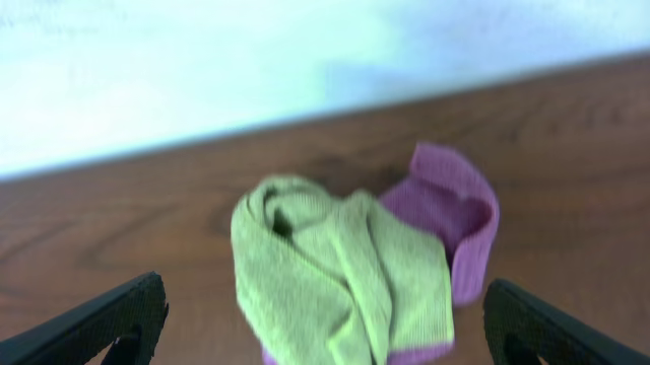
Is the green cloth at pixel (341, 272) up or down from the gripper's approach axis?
Down
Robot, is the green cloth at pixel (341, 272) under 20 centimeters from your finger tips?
Yes
